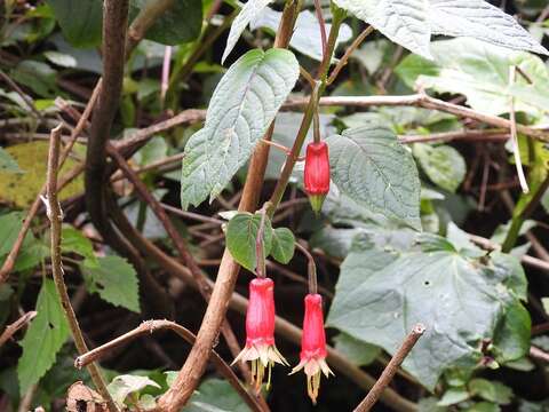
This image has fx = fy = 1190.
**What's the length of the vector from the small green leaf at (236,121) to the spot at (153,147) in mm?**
I'd say 340 millimeters.

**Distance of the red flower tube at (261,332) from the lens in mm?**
Looks like 445 millimeters.

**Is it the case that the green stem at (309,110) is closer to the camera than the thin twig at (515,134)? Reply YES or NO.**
YES

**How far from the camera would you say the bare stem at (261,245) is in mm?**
The depth is 446 millimeters.

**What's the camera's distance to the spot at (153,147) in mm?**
Depth: 759 millimeters.

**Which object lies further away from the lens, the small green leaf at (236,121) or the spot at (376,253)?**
The spot at (376,253), by depth.

